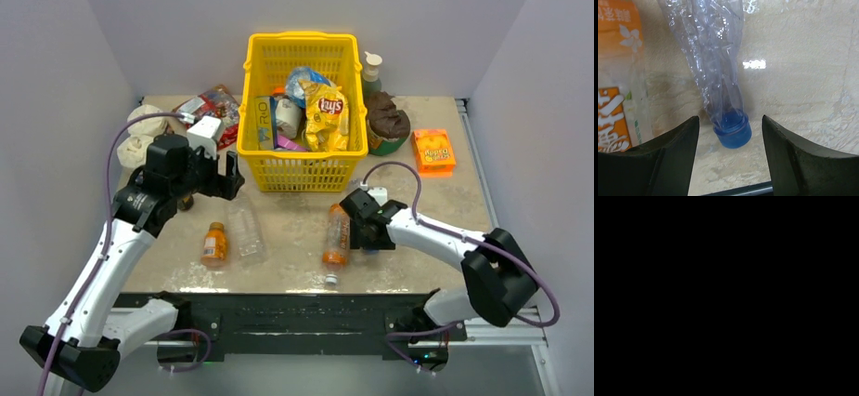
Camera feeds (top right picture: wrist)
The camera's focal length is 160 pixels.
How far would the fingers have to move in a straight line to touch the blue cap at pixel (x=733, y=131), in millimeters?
14 millimeters.
